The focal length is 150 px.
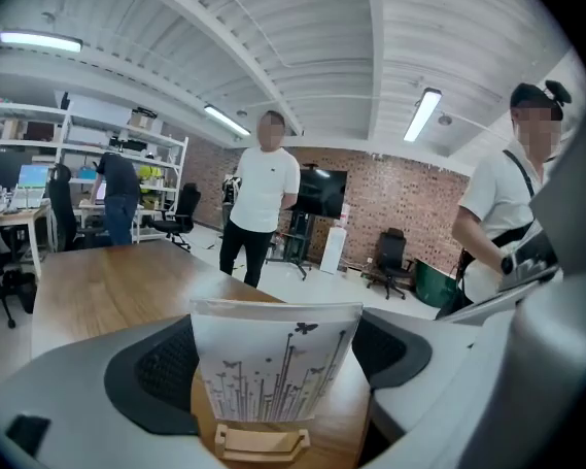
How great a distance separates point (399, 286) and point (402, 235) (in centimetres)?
102.5

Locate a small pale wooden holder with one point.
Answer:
[261, 442]

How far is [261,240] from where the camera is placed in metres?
1.186

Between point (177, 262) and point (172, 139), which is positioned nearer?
point (177, 262)

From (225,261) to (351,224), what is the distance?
255.2 cm

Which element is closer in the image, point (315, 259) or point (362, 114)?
point (362, 114)

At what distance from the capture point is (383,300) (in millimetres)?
2189

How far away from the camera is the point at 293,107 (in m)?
2.500

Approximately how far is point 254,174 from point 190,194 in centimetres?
174.6

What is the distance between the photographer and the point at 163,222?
1916mm

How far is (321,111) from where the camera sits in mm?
2502

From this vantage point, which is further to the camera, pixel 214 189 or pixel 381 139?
pixel 214 189

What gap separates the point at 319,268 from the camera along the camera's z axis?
304.6 cm

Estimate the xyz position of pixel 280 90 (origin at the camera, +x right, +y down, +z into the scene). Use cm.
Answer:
(-14.6, -236.3, 200.1)

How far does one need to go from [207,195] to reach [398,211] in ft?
16.090

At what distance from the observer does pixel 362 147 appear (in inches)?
112.64

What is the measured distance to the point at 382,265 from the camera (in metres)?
2.393

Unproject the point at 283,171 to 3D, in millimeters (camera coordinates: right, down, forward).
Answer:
(-60, -441, 1045)
